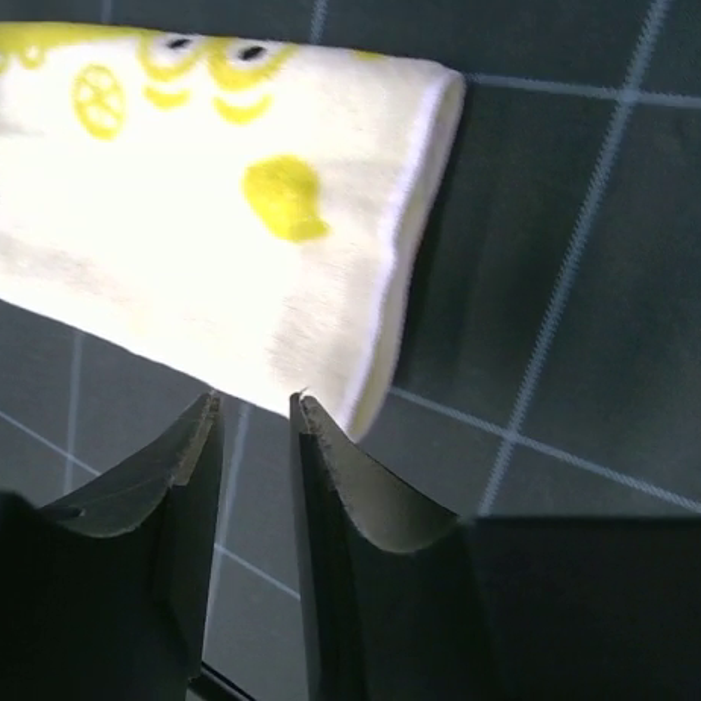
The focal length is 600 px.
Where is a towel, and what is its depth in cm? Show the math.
Pixel: (204, 201)
Edge pixels: (133, 351), (213, 38)
Apparent span = √((213 - 133)² + (351 - 38)²) = 323 px
Actual span ≈ 12.9 cm
Distance = focal length × actual span / apparent span = 600 × 12.9 / 323 = 24.0 cm
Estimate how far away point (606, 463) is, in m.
0.18
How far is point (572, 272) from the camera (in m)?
0.18
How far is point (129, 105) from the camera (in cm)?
23.8
